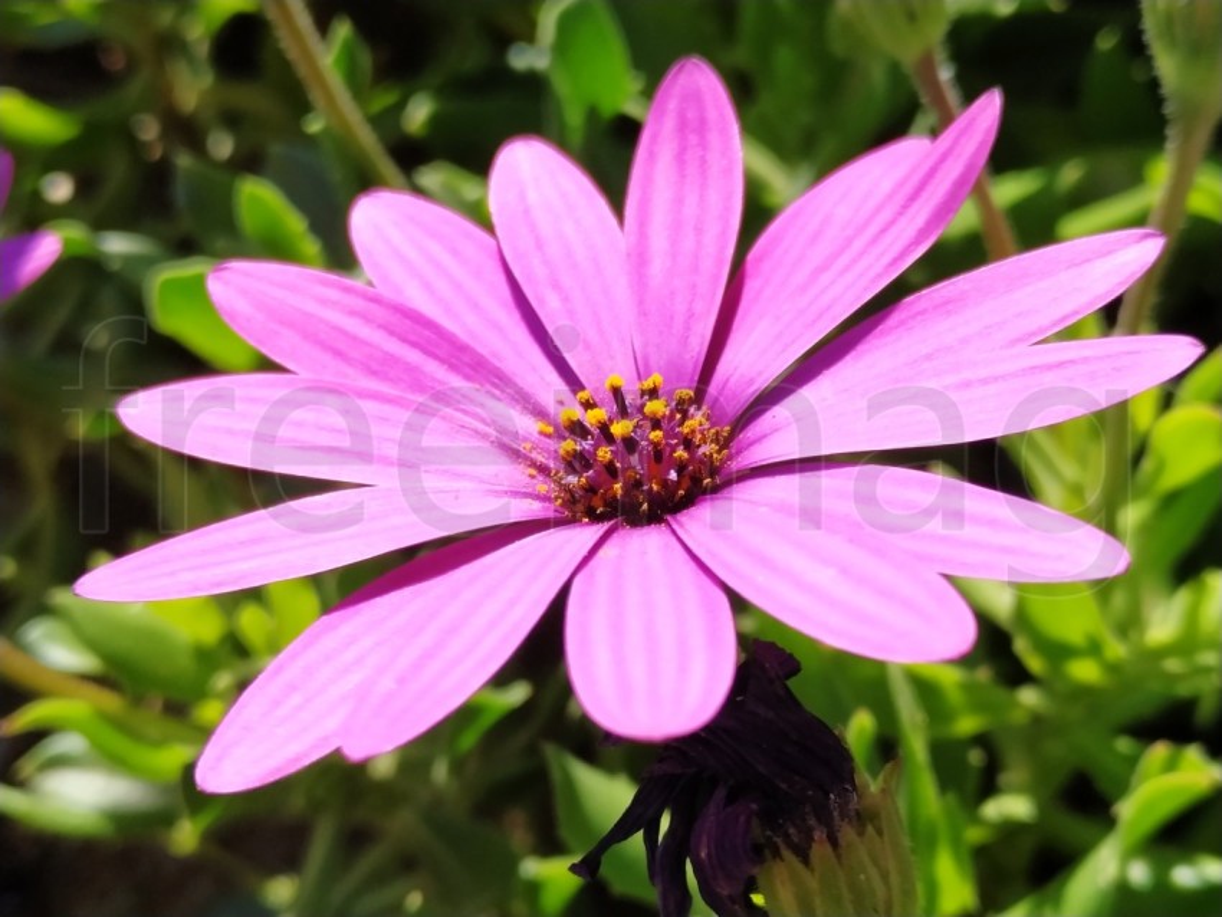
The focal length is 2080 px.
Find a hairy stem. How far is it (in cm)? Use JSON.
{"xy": [1147, 286], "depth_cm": 13.9}
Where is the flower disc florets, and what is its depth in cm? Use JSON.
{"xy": [630, 453], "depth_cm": 13.1}
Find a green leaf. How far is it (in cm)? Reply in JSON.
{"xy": [135, 646], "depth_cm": 16.0}
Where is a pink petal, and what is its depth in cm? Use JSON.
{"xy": [304, 538], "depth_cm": 11.3}
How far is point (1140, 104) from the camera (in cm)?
18.2
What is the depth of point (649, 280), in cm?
13.0
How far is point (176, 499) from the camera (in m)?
0.18
